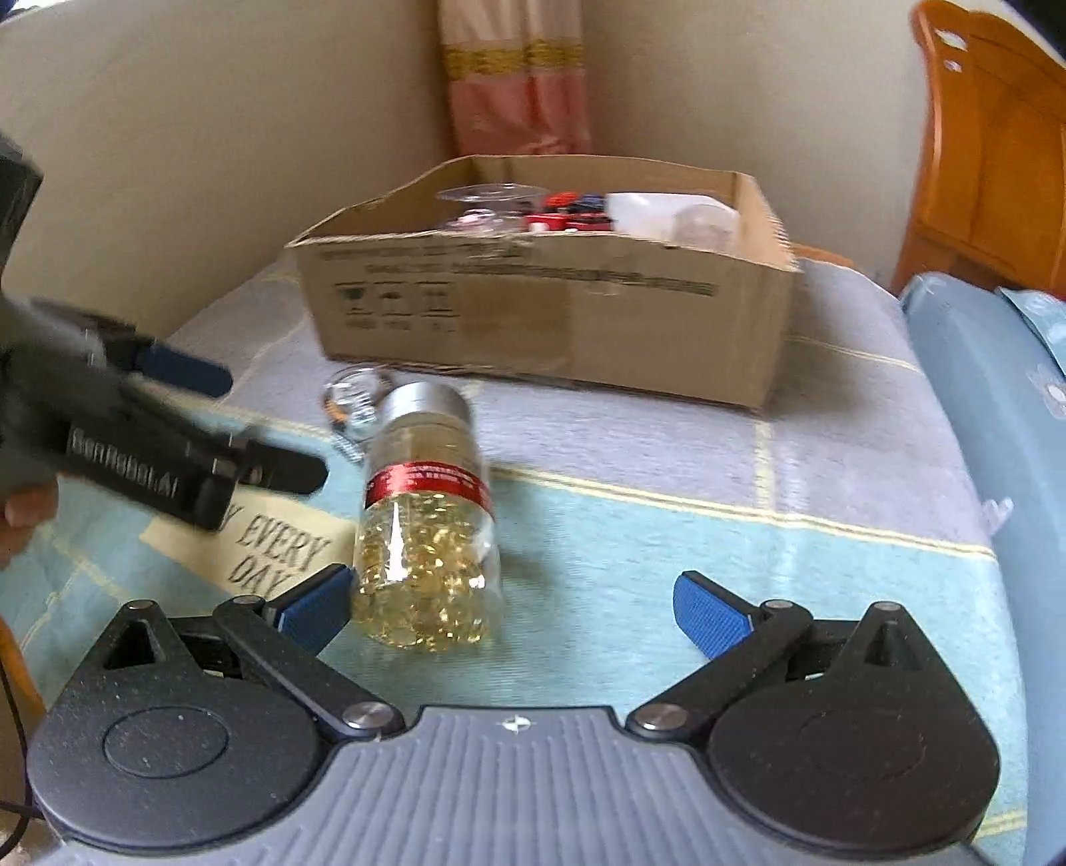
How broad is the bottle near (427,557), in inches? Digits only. 1.4
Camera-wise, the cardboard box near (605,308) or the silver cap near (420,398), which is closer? silver cap
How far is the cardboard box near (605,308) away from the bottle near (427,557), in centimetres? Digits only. 14.2
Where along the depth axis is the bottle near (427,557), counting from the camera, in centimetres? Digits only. 11.8
